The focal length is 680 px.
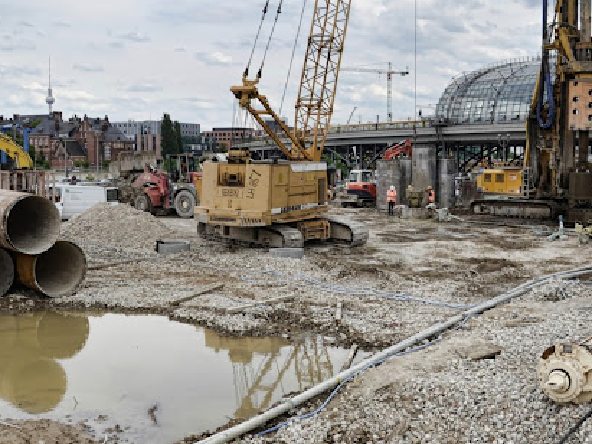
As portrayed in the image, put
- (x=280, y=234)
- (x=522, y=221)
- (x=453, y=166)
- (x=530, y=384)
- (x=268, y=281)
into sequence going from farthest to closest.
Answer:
(x=453, y=166)
(x=522, y=221)
(x=280, y=234)
(x=268, y=281)
(x=530, y=384)

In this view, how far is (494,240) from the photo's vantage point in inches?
830

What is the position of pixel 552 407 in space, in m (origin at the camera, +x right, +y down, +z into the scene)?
(2.53, 1.82, 6.61)

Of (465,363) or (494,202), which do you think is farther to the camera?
(494,202)

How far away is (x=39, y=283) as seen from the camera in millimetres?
13017

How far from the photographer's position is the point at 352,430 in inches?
262

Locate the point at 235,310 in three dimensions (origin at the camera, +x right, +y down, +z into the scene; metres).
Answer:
(-1.03, 1.52, 11.69)

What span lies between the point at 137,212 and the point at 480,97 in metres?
52.1

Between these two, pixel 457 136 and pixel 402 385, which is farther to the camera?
pixel 457 136

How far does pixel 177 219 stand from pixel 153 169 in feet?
10.7

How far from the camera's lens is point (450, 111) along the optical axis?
68034 millimetres

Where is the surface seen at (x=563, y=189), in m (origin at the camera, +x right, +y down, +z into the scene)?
(9.76, -1.18, 24.26)

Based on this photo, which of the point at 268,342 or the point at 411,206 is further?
the point at 411,206

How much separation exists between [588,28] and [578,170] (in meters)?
4.79

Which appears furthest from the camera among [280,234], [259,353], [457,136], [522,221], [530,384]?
[457,136]

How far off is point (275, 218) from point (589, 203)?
12.3m

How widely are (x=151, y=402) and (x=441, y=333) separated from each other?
14.0 ft

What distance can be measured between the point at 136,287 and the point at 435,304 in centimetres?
588

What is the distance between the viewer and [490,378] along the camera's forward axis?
751cm

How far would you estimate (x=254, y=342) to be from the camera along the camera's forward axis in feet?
34.2

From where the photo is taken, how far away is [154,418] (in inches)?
303

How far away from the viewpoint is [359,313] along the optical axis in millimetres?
11481

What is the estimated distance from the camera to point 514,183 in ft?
88.1
